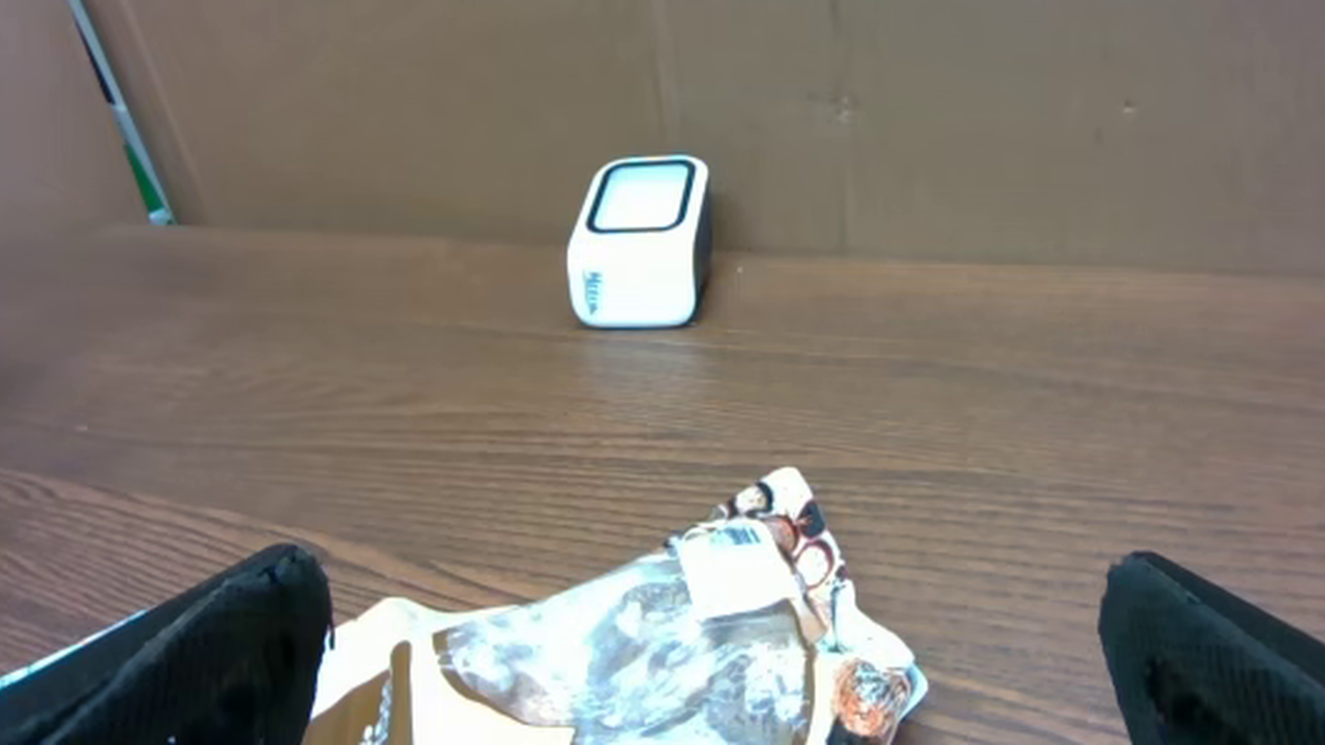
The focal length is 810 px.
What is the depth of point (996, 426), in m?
0.423
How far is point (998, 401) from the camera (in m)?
0.444
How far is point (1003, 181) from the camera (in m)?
0.581
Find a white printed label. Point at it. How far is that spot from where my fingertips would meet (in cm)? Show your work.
Where the fingertips would meet: at (718, 589), depth ≈ 9.5 cm
White printed label: at (736, 568), depth ≈ 30.9 cm
Ahead = object depth - fingertip depth = 30.9 - 9.5 = 21.4 cm
Right of the fingertips ≈ 0.6 cm
Down from the fingertips ≈ 7.1 cm
Total distance = √(ahead² + right² + down²) = √(21.4² + 0.6² + 7.1²) = 22.6 cm
